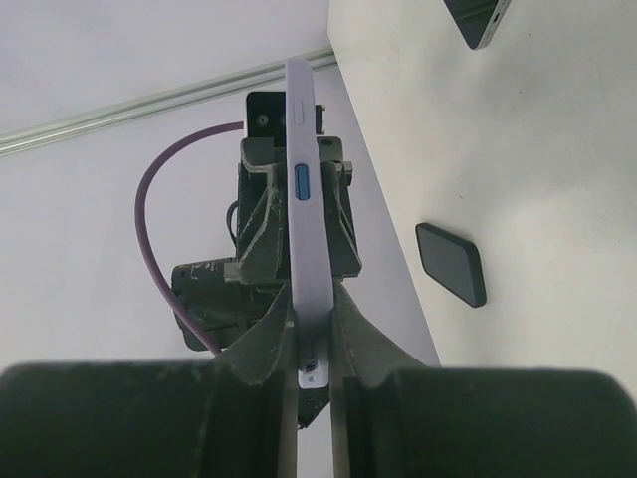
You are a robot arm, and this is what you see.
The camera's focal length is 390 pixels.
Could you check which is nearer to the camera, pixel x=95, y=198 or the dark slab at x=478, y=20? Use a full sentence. Between pixel x=95, y=198 and the dark slab at x=478, y=20, the one closer to the camera is the dark slab at x=478, y=20.
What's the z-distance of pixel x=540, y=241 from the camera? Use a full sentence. The depth of pixel x=540, y=241 is 11.6 inches.
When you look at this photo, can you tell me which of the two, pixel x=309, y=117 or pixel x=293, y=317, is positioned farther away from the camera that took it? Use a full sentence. Of pixel x=309, y=117 and pixel x=293, y=317, the more distant from the viewpoint is pixel x=309, y=117.
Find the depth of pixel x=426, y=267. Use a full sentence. The camera sees pixel x=426, y=267 at a depth of 21.3 inches.
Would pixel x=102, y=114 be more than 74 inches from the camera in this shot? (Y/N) N
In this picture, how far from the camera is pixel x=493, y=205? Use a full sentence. The camera depth at pixel x=493, y=205 is 13.6 inches.
